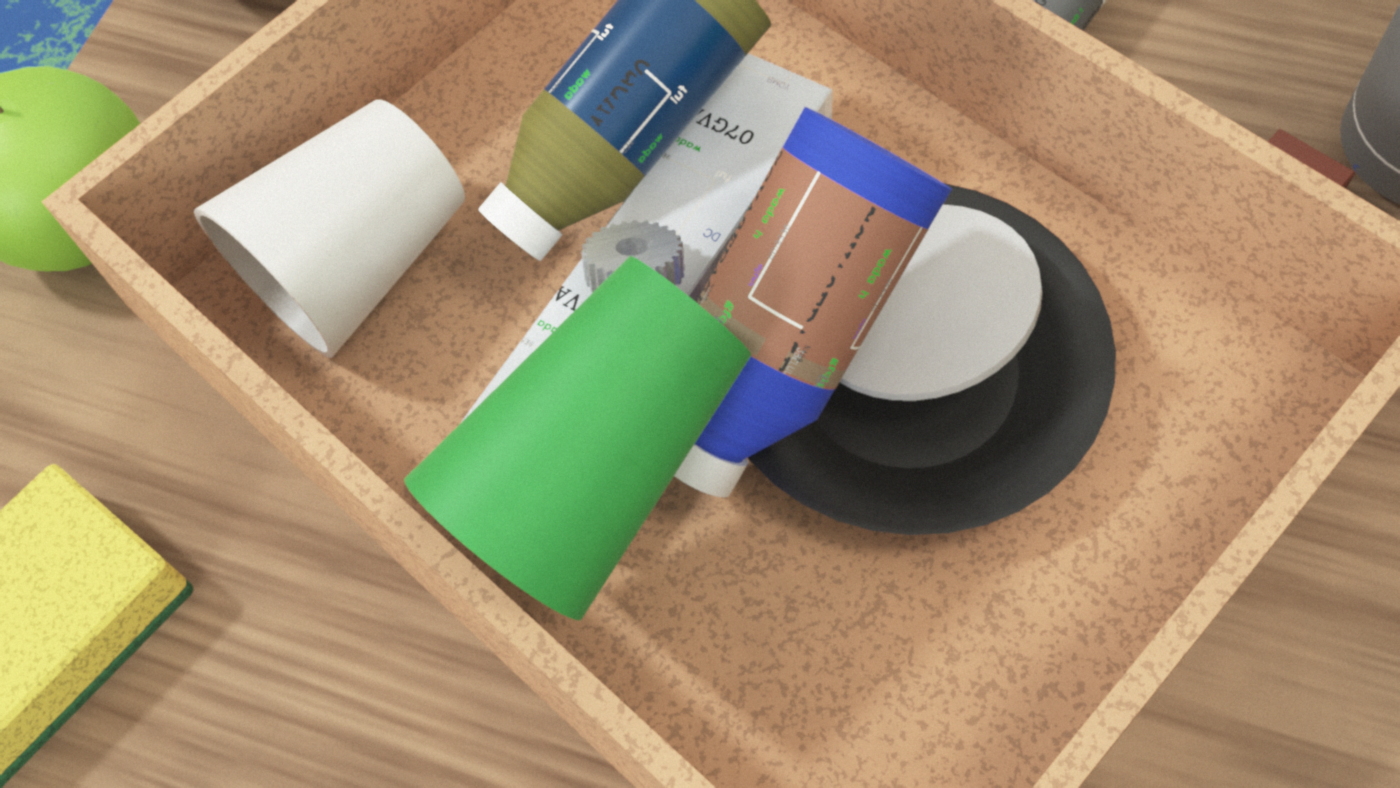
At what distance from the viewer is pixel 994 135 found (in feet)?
1.97

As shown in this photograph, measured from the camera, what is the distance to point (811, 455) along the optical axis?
0.53 meters

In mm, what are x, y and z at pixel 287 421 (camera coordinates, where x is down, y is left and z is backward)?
(9, 136, -481)

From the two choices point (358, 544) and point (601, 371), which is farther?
point (358, 544)

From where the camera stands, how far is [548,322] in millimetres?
528

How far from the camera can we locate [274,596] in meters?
0.53

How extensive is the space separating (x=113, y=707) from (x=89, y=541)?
0.196 ft

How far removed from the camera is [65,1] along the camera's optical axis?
70.91 inches

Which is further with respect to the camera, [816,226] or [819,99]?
[819,99]

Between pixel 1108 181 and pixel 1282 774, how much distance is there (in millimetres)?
229

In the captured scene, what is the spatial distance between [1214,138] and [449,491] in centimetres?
29.0

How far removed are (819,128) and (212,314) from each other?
26.9 cm

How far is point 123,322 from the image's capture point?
1.944 feet

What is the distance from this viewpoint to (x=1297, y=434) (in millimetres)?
532

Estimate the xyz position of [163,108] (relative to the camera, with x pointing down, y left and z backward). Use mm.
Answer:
(-107, 201, -545)

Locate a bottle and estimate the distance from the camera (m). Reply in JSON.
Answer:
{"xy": [806, 285], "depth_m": 0.470}

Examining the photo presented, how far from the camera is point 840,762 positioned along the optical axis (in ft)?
1.61

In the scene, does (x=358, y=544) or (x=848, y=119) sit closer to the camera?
(x=358, y=544)
